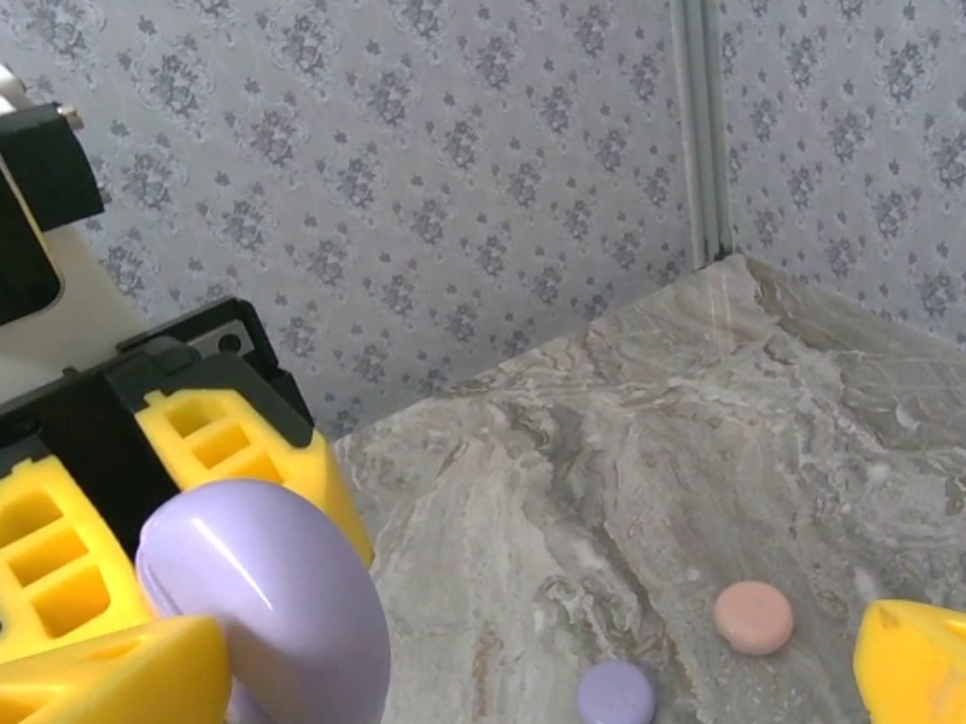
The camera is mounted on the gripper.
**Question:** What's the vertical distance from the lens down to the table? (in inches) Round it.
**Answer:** 16 inches.

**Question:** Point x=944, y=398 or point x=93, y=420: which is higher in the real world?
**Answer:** Point x=93, y=420.

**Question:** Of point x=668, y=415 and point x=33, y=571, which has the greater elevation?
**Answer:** Point x=33, y=571.

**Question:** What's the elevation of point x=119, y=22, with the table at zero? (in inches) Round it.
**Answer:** 16 inches.

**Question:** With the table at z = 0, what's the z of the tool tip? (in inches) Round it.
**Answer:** 13 inches.

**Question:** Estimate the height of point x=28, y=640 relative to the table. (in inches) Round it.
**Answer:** 13 inches.

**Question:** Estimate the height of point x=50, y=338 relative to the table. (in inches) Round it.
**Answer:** 14 inches.

